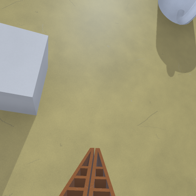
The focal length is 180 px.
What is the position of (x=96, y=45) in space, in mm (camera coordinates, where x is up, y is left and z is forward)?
(64, 2, 219)

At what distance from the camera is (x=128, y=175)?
0.583 feet

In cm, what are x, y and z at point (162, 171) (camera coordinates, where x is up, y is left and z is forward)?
(-7.9, -7.0, 18.9)

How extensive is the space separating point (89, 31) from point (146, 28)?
8.7cm

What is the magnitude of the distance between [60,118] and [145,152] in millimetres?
98

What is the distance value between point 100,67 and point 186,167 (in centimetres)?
15.1

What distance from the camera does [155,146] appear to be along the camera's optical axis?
196mm

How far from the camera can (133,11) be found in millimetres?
256

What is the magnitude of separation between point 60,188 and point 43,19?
182mm

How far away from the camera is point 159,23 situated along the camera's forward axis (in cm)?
26.4

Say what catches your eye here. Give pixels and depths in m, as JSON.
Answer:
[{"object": "block", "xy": [9, 67], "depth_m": 0.128}]

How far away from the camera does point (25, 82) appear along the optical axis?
0.419 ft

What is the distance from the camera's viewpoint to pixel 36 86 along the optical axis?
5.24 inches

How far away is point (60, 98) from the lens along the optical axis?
18.6 cm

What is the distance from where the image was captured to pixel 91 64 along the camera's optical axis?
20.9cm
